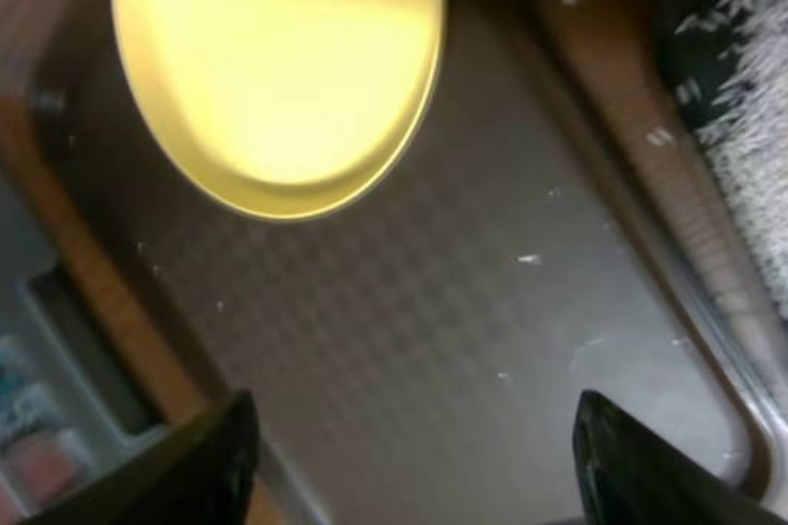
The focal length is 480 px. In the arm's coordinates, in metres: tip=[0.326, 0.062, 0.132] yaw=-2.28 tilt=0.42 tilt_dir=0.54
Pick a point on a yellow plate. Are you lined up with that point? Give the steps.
Yellow plate: pixel (282, 80)
Spot straight below the gripper: (532, 248)
Gap right in the image ≈ -0.130 m
Gap up in the image ≈ 0.075 m
Image right, in the arm's axes = (cos(yaw), sin(yaw)) = (cos(-2.28), sin(-2.28)) = (-0.651, -0.759)
Image up, in the arm's axes = (-sin(yaw), cos(yaw)) = (0.759, -0.651)
Move = gap right · image right + gap up · image up = -0.130 · (-0.651, -0.759) + 0.075 · (0.759, -0.651) = (0.142, 0.050) m
Target = tip + move = (0.326, 0.062) + (0.142, 0.050) = (0.468, 0.112) m
Length of the move = √(0.142² + 0.050²) = 0.151 m
Lined up (within 0.02 m)? 0.151 ≥ 0.02, so no
